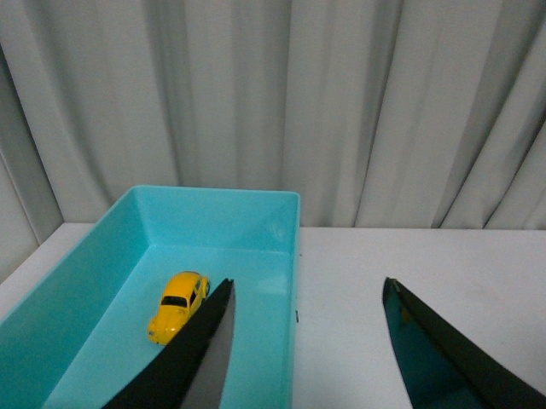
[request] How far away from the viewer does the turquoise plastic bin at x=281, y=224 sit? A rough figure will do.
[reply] ~19 inches
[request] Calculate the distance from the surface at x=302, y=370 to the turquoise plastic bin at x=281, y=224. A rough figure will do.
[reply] ~8 inches
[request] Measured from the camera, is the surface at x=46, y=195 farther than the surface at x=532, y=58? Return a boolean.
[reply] true
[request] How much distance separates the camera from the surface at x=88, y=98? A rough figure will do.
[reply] ~18 inches
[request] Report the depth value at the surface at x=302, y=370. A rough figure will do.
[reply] ~14 inches
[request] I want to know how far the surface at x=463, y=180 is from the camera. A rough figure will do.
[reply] ~21 inches
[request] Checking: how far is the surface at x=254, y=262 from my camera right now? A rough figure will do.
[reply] ~20 inches
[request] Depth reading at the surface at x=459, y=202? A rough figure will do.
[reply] ~22 inches
